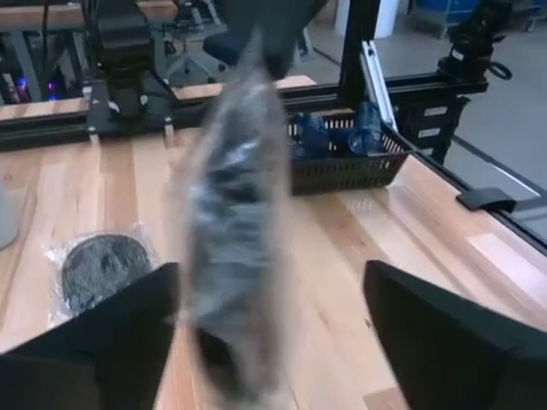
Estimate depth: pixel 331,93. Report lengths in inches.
Maybe 26.0 inches.
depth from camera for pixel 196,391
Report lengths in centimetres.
Maybe 24.2 centimetres.
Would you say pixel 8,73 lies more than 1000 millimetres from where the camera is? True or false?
true
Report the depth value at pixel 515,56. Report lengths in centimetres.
I'd say 398.5 centimetres.
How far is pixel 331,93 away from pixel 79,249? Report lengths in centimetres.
They're about 49.2 centimetres apart.
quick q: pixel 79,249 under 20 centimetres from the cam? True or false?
false
